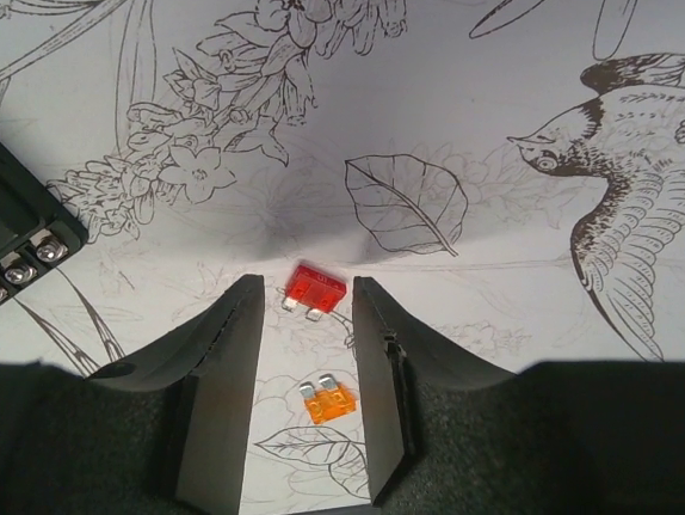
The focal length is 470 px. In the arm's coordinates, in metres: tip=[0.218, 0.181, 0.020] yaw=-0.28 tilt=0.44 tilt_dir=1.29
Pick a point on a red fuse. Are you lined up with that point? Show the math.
Red fuse: pixel (313, 288)
Where the gripper would land: (298, 268)
Offset right in the image ≈ 0.005 m
Offset up in the image ≈ -0.007 m
Image right, in the arm's axes = (cos(yaw), sin(yaw)) = (cos(-0.28), sin(-0.28)) = (0.961, -0.276)
Image up, in the arm's axes = (-sin(yaw), cos(yaw)) = (0.276, 0.961)
Move = offset right × image right + offset up × image up = 0.005 × (0.961, -0.276) + (-0.007) × (0.276, 0.961) = (0.003, -0.008) m
Target = tip + move = (0.218, 0.181) + (0.003, -0.008) = (0.221, 0.173) m
Length of the move = √(0.003² + (-0.008)²) = 0.009 m
Lined up (within 0.02 m)? 0.009 < 0.02, so yes
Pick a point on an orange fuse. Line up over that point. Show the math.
Orange fuse: pixel (331, 402)
Where the gripper would land: (298, 268)
Offset right in the image ≈ 0.012 m
Offset up in the image ≈ -0.063 m
Image right, in the arm's axes = (cos(yaw), sin(yaw)) = (cos(-0.28), sin(-0.28)) = (0.961, -0.276)
Image up, in the arm's axes = (-sin(yaw), cos(yaw)) = (0.276, 0.961)
Move = offset right × image right + offset up × image up = 0.012 × (0.961, -0.276) + (-0.063) × (0.276, 0.961) = (-0.006, -0.064) m
Target = tip + move = (0.218, 0.181) + (-0.006, -0.064) = (0.212, 0.117) m
Length of the move = √((-0.006)² + (-0.064)²) = 0.064 m
Lined up to begin with (within 0.02 m)? 0.064 ≥ 0.02, so no
